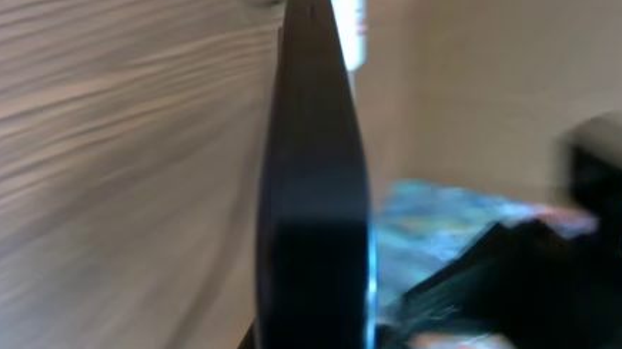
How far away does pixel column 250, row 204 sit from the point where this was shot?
0.480 m

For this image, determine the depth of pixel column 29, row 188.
0.265 m

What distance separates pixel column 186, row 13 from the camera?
0.348 m

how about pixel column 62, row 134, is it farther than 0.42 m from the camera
no

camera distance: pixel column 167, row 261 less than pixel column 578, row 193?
no

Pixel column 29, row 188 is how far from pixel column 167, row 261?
0.141 m

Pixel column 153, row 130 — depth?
0.341 m

